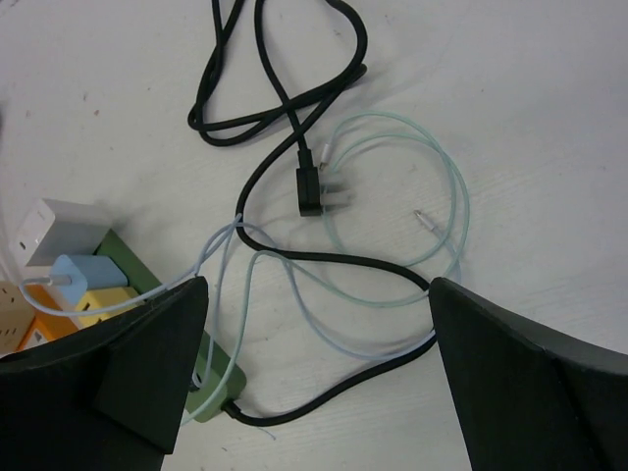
The range from the camera to the white charger is 12.1 in.
To grasp the white charger, the gripper must open about 1.8 in.
From where the picture was taken, the green power strip is about 13.9 in away.
